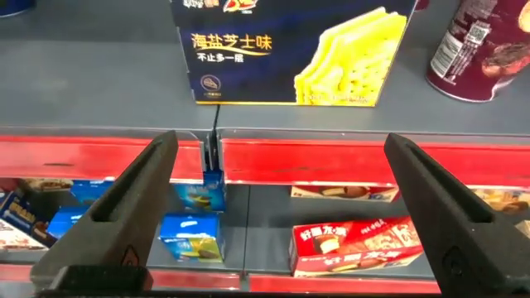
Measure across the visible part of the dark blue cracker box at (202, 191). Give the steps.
True size ≈ 9.9 cm
Opposite edges: (175, 191), (224, 191)
Size in pixels = 224 − 175 = 49 px
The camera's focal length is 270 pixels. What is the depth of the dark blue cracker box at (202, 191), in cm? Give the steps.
Depth = focal length × true size ÷ size in pixels = 270 × 9.9 ÷ 49 = 54.6 cm
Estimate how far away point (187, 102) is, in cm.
24.6
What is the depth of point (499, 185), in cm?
22.6
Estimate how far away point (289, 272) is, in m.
0.531
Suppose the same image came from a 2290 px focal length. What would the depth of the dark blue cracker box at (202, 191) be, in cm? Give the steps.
Depth = focal length × true size ÷ size in pixels = 2290 × 9.9 ÷ 49 = 462.7 cm
